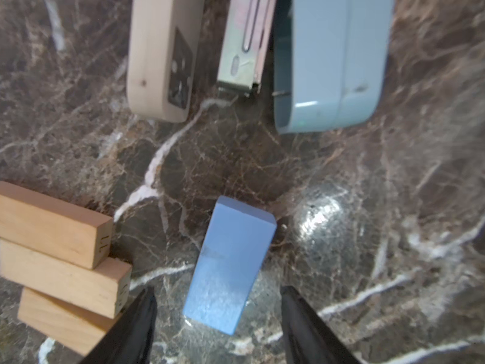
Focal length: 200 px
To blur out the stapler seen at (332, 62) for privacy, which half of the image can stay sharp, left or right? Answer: Left.
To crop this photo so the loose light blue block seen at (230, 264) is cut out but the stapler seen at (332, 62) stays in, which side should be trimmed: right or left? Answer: Left.
